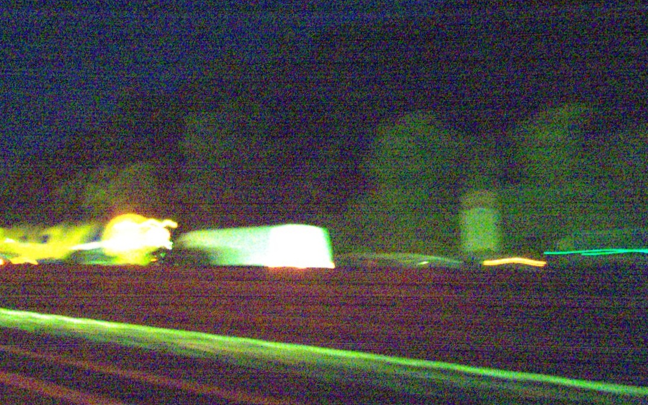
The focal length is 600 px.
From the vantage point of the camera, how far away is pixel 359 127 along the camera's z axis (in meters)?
68.2

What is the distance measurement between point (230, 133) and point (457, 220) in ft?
145

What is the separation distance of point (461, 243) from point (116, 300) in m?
26.1

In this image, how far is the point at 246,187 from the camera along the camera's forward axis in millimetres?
73927

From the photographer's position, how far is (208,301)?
21.5ft

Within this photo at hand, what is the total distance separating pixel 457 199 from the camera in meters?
32.5

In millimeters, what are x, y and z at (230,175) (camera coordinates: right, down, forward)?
(-11205, -3145, 70857)

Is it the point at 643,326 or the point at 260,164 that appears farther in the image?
the point at 260,164

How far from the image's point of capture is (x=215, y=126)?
70803mm

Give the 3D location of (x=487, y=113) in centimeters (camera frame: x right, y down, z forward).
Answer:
(1696, -901, 6570)

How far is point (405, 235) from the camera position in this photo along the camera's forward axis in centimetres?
3347

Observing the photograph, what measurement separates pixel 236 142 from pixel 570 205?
1783 inches

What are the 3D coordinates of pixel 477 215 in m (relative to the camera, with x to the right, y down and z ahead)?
(7.83, 0.69, 31.92)

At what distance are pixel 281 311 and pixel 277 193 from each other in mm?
65476

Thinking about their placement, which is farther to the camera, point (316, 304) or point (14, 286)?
point (14, 286)

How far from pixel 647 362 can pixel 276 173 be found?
65.1 metres

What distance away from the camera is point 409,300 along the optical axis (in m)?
5.33

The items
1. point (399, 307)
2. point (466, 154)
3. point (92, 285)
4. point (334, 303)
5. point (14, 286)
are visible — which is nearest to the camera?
point (399, 307)

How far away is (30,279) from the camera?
882cm

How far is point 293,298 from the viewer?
6017mm

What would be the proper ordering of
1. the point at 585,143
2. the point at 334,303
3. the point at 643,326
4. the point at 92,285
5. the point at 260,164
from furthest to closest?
the point at 260,164 → the point at 585,143 → the point at 92,285 → the point at 334,303 → the point at 643,326

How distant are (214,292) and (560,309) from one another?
3.60m
